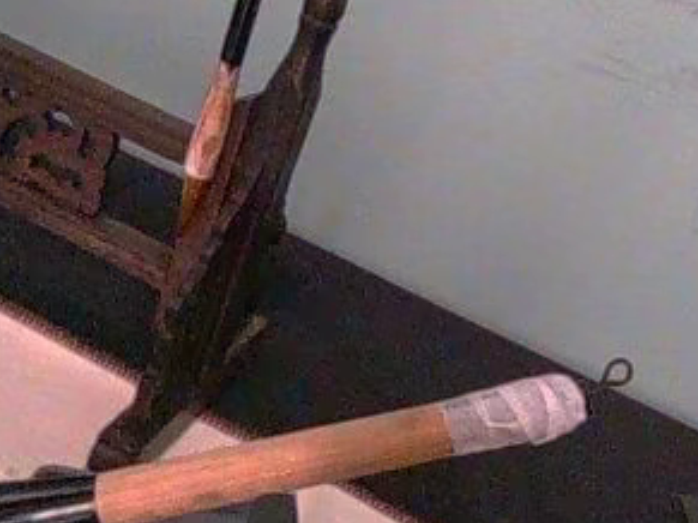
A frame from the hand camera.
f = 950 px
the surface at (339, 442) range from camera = 22.6cm
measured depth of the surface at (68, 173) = 33.4cm
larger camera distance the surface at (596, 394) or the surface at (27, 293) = the surface at (596, 394)
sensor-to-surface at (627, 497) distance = 39.4cm
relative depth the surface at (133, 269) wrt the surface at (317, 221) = -16.3cm
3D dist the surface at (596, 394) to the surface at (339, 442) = 26.2cm
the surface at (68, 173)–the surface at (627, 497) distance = 25.7cm
